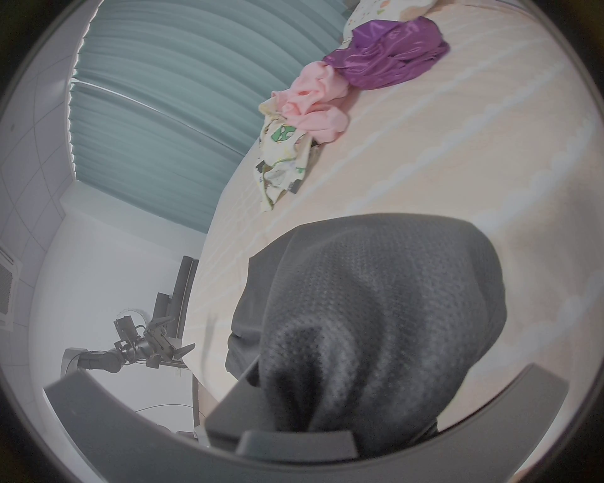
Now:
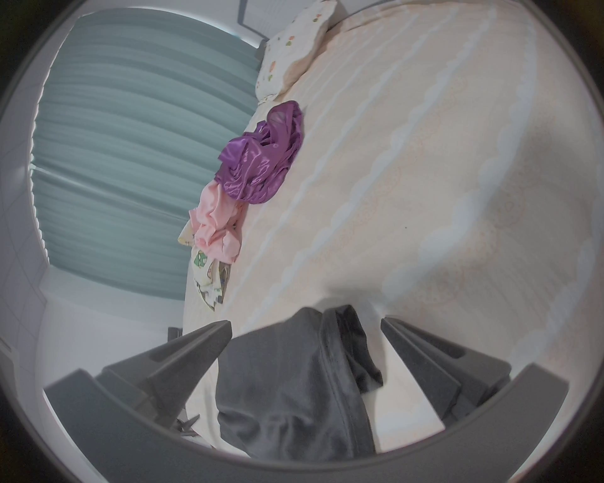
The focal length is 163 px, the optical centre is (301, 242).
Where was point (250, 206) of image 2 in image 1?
[365, 92]
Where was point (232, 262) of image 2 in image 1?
[330, 141]
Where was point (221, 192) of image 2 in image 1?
[333, 70]
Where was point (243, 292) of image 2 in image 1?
[361, 160]
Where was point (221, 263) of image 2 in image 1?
[313, 140]
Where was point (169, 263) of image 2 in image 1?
[200, 191]
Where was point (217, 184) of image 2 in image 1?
[326, 65]
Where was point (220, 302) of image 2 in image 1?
[293, 191]
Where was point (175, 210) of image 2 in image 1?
[219, 135]
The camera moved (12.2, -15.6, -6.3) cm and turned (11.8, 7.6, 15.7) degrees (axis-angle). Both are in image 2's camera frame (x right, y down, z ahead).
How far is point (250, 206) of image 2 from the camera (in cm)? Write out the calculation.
Match in image 1: (365, 92)
Lens distortion: too large to triangulate
Depth by eye ≈ 34.2 cm
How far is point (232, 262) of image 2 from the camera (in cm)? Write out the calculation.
Match in image 1: (330, 141)
Lens distortion: too large to triangulate
Depth by eye ≈ 32.8 cm
